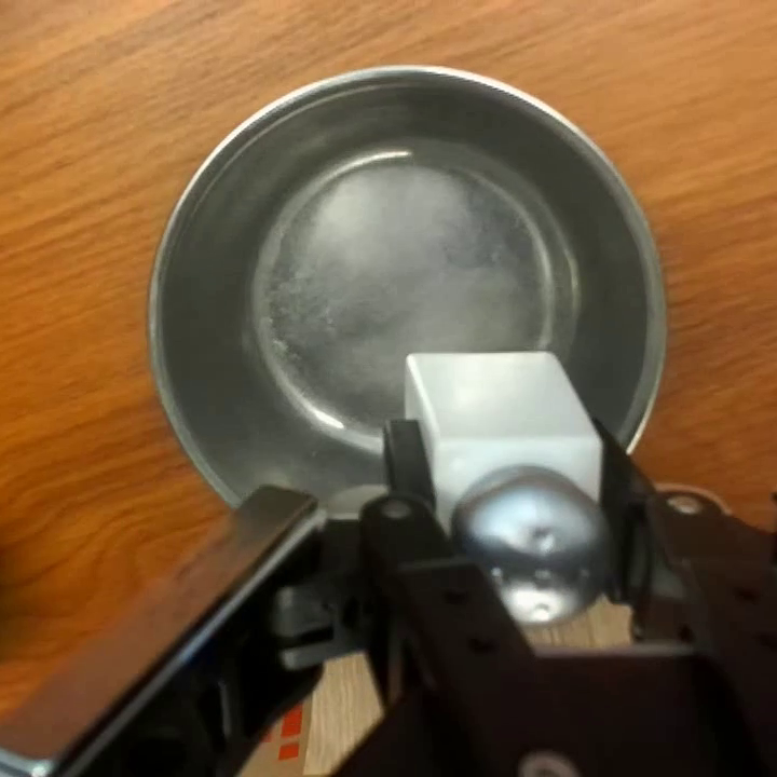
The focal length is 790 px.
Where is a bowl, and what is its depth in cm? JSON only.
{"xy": [408, 219], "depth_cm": 22.0}
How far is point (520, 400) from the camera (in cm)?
16.0
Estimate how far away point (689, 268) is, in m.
0.220
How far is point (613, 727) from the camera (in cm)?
8.0
